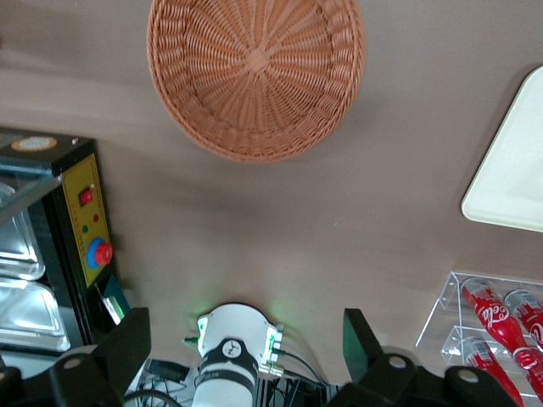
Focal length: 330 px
distance camera point [333, 159]
A: 56.3 centimetres
B: 25.7 centimetres
Answer: A
i need the depth for point [361, 114]
A: 114.0 centimetres
B: 52.2 centimetres
Answer: B
Judging from the image, how far is point [333, 159] from point [361, 114]?
A: 40.1 centimetres
B: 8.6 centimetres
C: 18.6 centimetres
Answer: B
Depth difference? point [92, 214] vs. point [282, 12].
A: 26.5 centimetres
B: 13.9 centimetres
C: 50.5 centimetres
D: 7.3 centimetres
Answer: B
